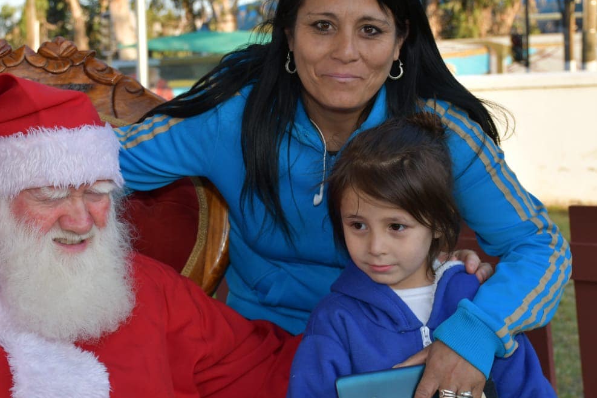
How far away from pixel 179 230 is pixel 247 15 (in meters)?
18.8

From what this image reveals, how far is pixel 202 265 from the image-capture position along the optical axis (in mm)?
2697

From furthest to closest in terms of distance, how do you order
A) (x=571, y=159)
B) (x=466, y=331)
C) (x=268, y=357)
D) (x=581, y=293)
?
(x=571, y=159), (x=581, y=293), (x=268, y=357), (x=466, y=331)

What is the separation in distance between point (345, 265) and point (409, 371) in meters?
0.59

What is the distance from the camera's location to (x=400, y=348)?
7.25 ft

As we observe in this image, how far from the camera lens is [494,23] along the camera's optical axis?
19.4 metres

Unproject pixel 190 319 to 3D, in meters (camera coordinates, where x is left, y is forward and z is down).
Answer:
(0.30, 2.32, 0.34)

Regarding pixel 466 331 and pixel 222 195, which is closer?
pixel 466 331

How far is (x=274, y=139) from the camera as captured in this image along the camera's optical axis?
253cm

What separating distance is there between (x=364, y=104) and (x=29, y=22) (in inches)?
817

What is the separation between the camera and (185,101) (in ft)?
8.66

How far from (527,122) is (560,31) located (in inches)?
474

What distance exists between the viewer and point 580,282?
348cm

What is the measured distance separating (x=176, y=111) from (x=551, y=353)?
1.92 meters

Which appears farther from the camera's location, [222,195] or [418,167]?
[222,195]

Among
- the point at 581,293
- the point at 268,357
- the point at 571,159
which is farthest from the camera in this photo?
the point at 571,159

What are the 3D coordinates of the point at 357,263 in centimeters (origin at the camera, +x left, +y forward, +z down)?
(-16, 222, 17)

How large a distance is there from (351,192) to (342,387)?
0.50 m

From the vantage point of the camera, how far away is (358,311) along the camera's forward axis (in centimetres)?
224

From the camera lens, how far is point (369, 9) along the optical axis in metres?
2.37

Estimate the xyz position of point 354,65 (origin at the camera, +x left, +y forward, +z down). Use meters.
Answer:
(-0.16, 2.40, -0.39)

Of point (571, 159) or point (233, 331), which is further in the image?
point (571, 159)

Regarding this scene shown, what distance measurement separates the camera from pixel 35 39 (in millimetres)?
21856
